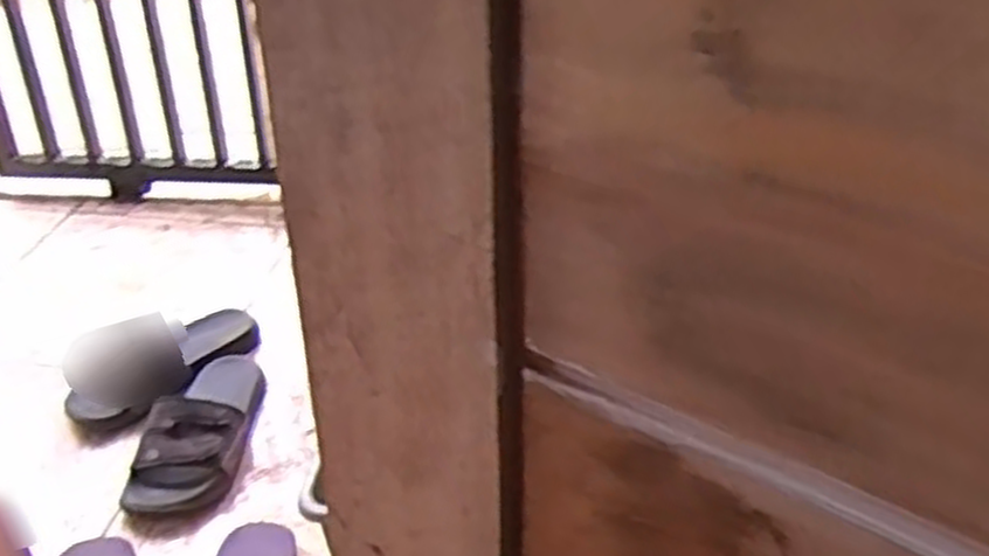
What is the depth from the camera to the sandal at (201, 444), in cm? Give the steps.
Opposite edges: (223, 356), (169, 514)
Actual span across the line of sight ~ 20.1 cm
Span in the image = sqrt((223 - 169)**2 + (514 - 356)**2) = 167 px
Focal length ~ 930 px
Depth = focal length * actual span / span in the image = 930 * 20.1 / 167 = 111.9 cm
